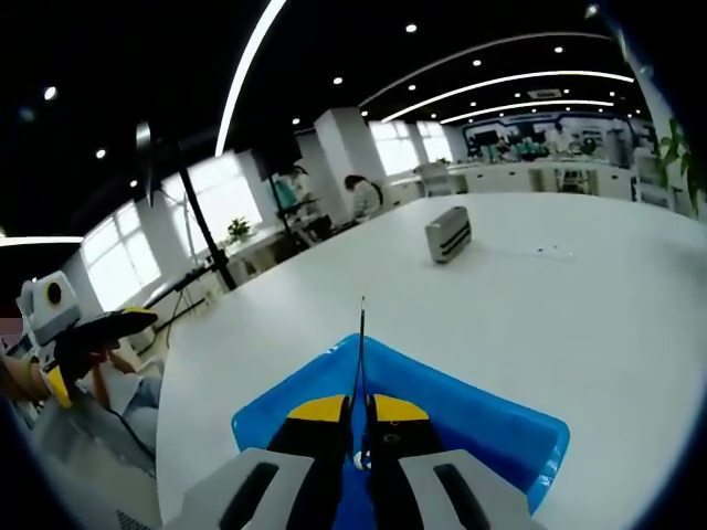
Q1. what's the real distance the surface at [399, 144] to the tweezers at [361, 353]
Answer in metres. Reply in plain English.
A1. ~6.16 m

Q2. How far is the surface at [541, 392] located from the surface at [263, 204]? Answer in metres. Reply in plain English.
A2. Estimated: 4.72 m.

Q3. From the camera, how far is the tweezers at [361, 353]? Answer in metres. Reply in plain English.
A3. Around 0.17 m.

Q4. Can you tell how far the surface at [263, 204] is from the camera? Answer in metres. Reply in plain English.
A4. I'd estimate 4.10 m.

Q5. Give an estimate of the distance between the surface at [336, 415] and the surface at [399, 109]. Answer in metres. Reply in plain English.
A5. ~5.95 m

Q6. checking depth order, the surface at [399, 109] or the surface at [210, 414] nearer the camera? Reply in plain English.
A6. I'd say the surface at [210, 414].

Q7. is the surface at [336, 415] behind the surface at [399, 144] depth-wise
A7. Nope.

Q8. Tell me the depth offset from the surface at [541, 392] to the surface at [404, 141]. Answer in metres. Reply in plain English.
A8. It's 5.05 m farther away.

